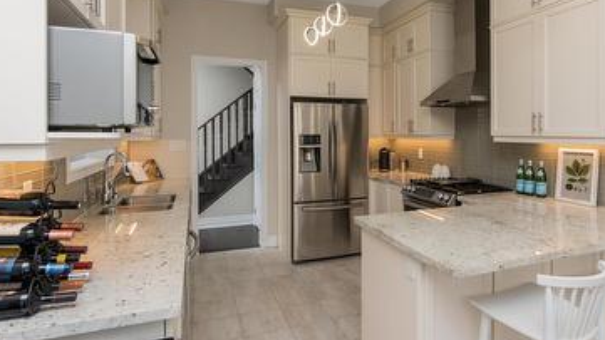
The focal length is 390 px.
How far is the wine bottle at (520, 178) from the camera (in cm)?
308.3
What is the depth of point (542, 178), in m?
2.922
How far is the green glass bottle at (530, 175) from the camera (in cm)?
300.6
